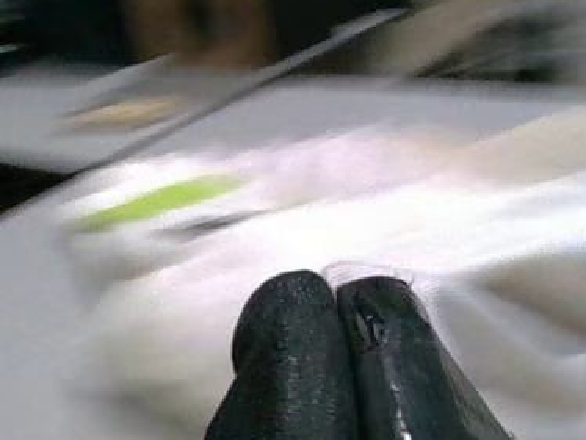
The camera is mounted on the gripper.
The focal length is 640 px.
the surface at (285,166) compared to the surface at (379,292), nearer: The surface at (379,292)
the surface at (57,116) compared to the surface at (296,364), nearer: The surface at (296,364)
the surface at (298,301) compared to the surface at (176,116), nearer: The surface at (298,301)
